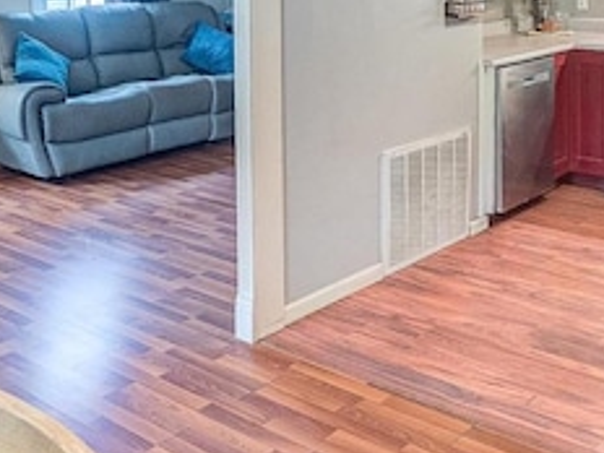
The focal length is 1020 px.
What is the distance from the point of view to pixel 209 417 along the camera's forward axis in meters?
3.35

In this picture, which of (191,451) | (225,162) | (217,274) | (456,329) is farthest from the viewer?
(225,162)

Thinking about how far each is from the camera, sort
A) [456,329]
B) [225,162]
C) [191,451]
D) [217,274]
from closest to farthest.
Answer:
[191,451] → [456,329] → [217,274] → [225,162]

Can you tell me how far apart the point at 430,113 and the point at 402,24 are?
49 cm

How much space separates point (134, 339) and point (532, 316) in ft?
5.26

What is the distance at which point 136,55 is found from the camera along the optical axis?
792 centimetres

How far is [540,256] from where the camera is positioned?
4.95 metres

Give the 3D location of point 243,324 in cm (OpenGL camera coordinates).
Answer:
(-22, -38, -404)

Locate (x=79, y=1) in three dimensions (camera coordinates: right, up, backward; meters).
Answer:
(-1.76, 1.80, -8.29)

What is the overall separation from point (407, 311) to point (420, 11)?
4.65 ft

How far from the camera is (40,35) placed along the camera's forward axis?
7.33 meters

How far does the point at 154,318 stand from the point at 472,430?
161 centimetres

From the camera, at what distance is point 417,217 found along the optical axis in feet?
15.9

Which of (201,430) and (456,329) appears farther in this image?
(456,329)

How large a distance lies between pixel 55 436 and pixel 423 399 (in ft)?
7.79

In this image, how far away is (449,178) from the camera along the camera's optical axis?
5051mm

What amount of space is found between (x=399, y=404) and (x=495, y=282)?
1.37m

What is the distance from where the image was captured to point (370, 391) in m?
3.51

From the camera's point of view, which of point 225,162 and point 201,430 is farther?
point 225,162

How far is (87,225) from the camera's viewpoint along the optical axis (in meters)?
5.80

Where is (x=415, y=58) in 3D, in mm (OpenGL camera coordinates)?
(527, 777, -4697)

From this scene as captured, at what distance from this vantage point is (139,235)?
5562 millimetres

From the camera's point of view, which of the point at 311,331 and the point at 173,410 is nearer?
the point at 173,410
